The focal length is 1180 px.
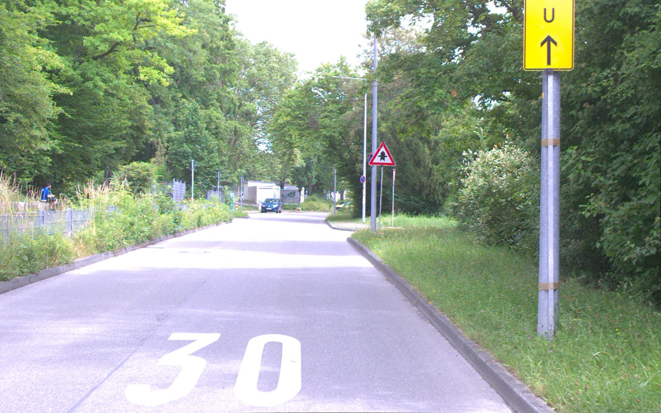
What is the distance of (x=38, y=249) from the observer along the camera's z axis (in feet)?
60.7

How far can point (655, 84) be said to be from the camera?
11.0 meters

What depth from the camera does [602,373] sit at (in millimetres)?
7948

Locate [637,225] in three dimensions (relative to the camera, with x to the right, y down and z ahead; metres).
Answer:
(2.98, 0.22, 11.36)

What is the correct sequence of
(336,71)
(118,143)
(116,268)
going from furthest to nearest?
(336,71), (118,143), (116,268)

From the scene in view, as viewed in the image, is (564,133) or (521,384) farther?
(564,133)

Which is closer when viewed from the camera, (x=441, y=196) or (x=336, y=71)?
(x=441, y=196)

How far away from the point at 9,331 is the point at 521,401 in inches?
238

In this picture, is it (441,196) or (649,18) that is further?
(441,196)

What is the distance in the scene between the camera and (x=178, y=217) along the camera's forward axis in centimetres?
3630

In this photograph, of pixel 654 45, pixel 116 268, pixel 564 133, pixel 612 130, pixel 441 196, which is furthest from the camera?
pixel 441 196

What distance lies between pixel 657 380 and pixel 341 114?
2783 inches

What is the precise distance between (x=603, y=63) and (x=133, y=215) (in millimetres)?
17802

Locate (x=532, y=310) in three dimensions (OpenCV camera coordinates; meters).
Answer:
(1.99, 1.05, 11.51)

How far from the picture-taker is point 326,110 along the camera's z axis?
79.3 metres

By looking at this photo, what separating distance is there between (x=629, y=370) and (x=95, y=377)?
4.13 meters

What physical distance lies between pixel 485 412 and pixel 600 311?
11.6ft

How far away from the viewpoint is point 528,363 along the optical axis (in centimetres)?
888

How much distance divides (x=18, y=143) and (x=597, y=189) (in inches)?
1095

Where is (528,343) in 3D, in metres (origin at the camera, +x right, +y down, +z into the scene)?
(1.67, 1.17, 9.83)

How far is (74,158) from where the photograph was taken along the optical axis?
61.3 metres

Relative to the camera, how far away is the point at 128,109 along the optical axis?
5549cm

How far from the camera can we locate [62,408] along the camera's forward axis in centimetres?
806
